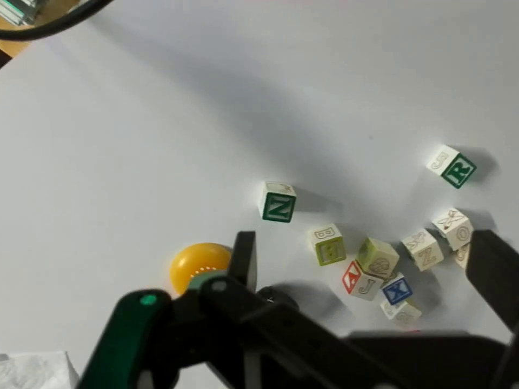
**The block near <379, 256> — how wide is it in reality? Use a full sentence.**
A gripper closing on the block near <379, 256> needs an opening of about 0.043 m.

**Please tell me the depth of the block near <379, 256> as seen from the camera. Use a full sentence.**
The distance between the lens and the block near <379, 256> is 0.427 m.

